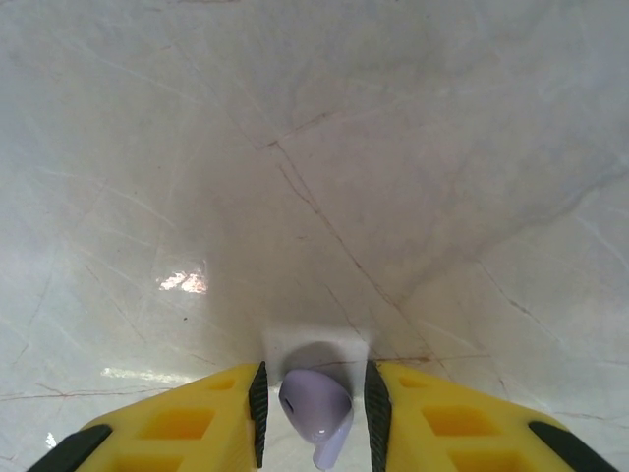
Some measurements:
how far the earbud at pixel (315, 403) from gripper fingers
approx. 0.3in
